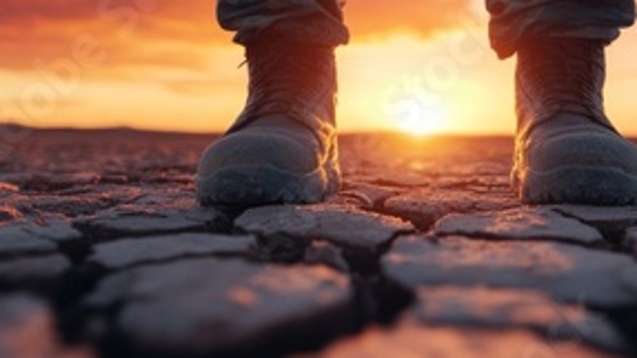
- distance camera to the boot toe at (582, 167) (centimetres): 63.8
